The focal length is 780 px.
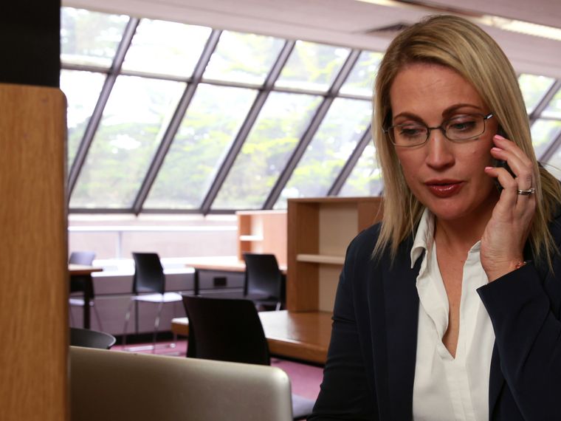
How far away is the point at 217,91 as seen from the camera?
28.1 ft

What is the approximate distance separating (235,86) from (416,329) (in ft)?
24.5

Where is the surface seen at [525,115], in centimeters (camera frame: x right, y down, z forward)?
(39, -15, 123)

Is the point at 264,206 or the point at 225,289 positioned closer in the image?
the point at 225,289

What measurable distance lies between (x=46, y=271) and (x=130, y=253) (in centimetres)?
830

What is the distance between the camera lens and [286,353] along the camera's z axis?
299 centimetres

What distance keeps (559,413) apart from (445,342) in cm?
28

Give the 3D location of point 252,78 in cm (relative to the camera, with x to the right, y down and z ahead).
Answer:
(-31, -145, 860)

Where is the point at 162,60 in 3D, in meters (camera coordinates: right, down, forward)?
(-1.20, -1.53, 8.00)

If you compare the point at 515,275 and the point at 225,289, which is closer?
the point at 515,275

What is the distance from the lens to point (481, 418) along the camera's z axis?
4.01 feet

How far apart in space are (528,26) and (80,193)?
4.90 metres

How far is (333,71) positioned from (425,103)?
8.00m

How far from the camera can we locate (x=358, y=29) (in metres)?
7.52

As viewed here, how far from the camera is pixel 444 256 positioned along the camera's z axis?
1.38 metres

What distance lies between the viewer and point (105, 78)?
788cm

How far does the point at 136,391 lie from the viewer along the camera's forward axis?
79cm

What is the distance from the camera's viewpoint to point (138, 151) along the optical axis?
338 inches

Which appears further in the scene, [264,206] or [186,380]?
[264,206]

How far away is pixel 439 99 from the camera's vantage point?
1.21 meters

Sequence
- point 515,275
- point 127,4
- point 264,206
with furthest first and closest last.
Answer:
point 264,206 → point 127,4 → point 515,275

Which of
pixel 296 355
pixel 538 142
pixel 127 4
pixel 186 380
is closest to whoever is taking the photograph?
pixel 186 380

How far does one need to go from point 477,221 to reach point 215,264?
21.2 feet
